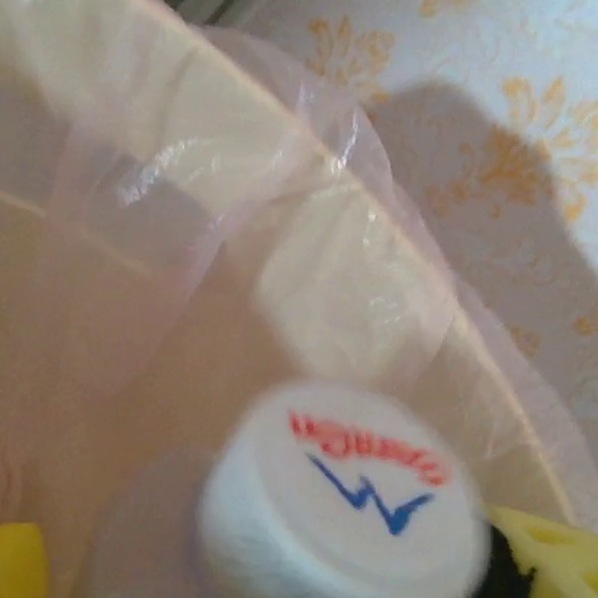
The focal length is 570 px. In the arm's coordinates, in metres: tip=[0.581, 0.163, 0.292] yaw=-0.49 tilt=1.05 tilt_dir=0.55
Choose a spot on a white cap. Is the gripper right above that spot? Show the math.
White cap: pixel (344, 536)
Going straight down, the gripper lands at: (249, 537)
Offset right in the picture ≈ -0.002 m
Offset up in the picture ≈ 0.000 m
Picture right, in the arm's axes = (cos(yaw), sin(yaw)) = (cos(-0.49), sin(-0.49)) = (0.882, -0.471)
Picture up, in the arm's axes = (-sin(yaw), cos(yaw)) = (0.471, 0.882)
Move = offset right · picture right + offset up · picture up = -0.002 · (0.882, -0.471) + 0.000 · (0.471, 0.882) = (-0.002, 0.001) m
Goal = tip + move = (0.581, 0.163) + (-0.002, 0.001) = (0.579, 0.164) m
Length of the move = √((-0.002)² + 0.001²) = 0.002 m
Lined up (within 0.02 m)? 0.002 < 0.02, so yes
